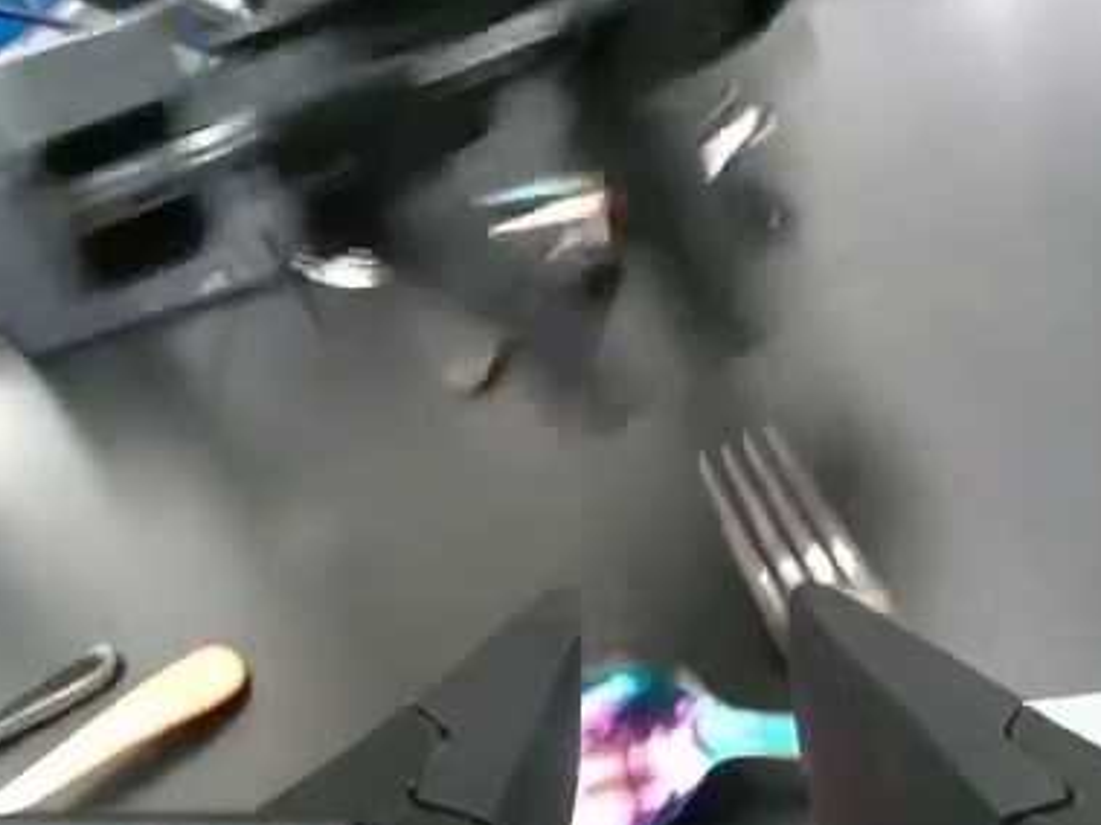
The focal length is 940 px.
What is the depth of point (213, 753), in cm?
24.3
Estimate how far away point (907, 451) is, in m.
0.238
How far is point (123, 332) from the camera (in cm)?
45.2
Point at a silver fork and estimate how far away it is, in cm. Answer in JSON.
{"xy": [782, 544], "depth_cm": 23.0}
